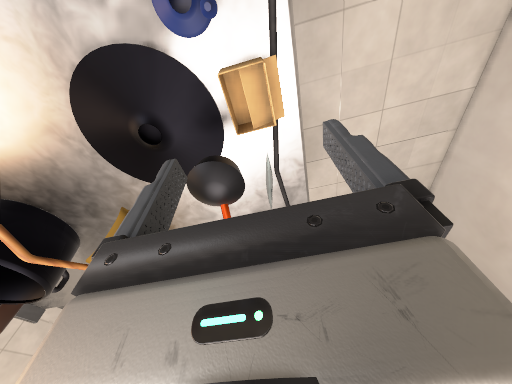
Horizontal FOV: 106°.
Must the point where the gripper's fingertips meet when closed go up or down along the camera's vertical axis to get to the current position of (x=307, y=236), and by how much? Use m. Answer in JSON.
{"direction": "down", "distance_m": 0.043}

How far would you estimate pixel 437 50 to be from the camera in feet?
3.816

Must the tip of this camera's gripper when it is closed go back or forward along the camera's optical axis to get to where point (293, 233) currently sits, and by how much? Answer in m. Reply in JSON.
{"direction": "back", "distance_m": 0.091}

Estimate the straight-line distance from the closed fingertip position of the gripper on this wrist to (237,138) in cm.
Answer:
43.4

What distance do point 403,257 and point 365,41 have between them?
1.508 m

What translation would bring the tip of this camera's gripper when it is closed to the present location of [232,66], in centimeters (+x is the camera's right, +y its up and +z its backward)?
(-4.6, 24.5, -27.9)

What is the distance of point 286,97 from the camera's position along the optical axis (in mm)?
497

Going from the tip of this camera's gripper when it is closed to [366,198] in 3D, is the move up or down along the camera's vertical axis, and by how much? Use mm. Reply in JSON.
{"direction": "down", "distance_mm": 33}

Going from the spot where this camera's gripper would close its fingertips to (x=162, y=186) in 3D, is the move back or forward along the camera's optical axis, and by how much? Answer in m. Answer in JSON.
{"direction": "back", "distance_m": 0.025}

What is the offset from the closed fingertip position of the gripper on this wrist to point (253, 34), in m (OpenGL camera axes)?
(0.000, 0.302, -0.263)

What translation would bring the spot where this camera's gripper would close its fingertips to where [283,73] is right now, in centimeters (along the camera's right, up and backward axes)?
(7.0, 25.0, -31.2)

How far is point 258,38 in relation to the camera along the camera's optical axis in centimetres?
41.7

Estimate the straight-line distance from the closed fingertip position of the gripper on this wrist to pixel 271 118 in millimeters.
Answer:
382

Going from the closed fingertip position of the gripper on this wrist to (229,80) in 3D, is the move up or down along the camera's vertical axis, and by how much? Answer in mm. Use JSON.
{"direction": "up", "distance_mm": 234}

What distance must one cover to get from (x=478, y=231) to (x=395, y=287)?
2257 millimetres

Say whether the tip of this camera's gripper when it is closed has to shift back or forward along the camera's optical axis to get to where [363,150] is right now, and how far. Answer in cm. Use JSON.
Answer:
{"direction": "back", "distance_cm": 4.9}

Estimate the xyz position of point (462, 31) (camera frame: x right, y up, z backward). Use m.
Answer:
(1.174, 0.913, -1.109)

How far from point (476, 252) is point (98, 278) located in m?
2.400

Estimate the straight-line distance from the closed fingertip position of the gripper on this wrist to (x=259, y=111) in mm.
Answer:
363

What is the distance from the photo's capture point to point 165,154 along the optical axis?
1.843 ft
